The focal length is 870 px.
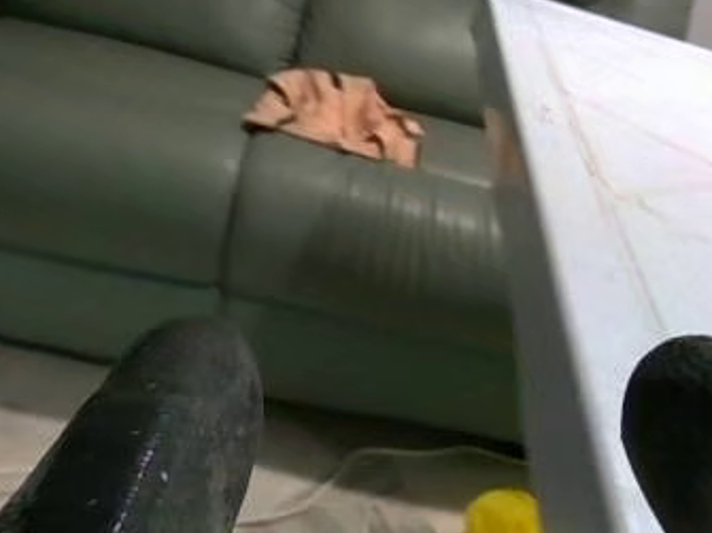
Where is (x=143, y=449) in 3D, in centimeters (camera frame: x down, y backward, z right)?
(1.5, -6.9, -1.7)

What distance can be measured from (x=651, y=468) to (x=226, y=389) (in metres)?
0.050

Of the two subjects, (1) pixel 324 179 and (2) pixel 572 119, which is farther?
(1) pixel 324 179

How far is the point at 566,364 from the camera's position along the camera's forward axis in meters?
0.272

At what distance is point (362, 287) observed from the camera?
3.378 ft

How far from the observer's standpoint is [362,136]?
3.638 ft

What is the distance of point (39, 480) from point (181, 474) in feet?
0.036

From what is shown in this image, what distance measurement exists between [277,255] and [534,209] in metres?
0.671

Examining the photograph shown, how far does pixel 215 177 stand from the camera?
100.7cm

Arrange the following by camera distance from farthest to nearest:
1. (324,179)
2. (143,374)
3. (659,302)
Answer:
(324,179) → (659,302) → (143,374)

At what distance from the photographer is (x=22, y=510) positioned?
0.065 m

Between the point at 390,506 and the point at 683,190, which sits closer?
the point at 683,190

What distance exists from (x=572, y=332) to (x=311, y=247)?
0.743 m

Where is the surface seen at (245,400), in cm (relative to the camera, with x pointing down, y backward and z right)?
(1.5, -9.5, -1.2)

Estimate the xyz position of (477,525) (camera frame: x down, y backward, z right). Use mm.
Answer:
(326, -1077, 152)

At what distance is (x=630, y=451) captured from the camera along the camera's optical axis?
10.6 cm

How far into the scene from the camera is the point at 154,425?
7.3 centimetres

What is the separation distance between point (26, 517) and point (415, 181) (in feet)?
3.276

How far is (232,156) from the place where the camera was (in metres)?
1.021

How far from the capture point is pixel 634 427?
0.103m

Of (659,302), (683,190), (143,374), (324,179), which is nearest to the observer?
(143,374)

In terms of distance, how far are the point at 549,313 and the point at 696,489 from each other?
0.219 metres

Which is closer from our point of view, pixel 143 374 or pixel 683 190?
pixel 143 374
